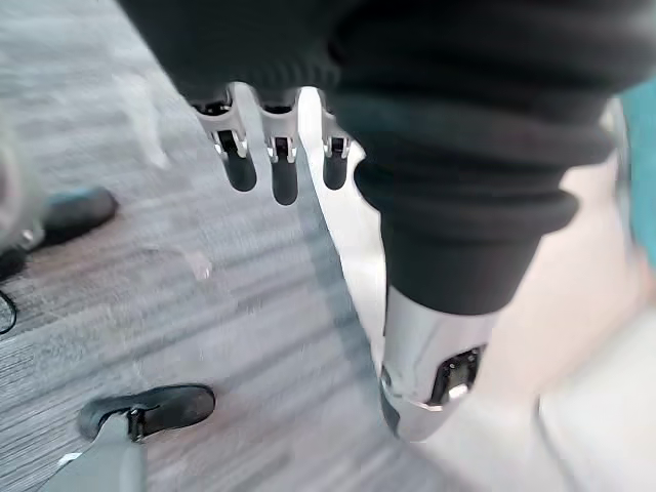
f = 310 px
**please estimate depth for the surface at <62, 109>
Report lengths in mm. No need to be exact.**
~501 mm.

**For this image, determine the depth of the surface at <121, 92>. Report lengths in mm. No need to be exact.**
~534 mm.

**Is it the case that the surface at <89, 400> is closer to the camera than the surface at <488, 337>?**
No.

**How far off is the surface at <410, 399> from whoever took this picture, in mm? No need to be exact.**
~80 mm.

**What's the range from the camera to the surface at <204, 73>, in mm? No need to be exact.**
~66 mm.

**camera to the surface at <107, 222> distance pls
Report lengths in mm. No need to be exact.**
~515 mm.

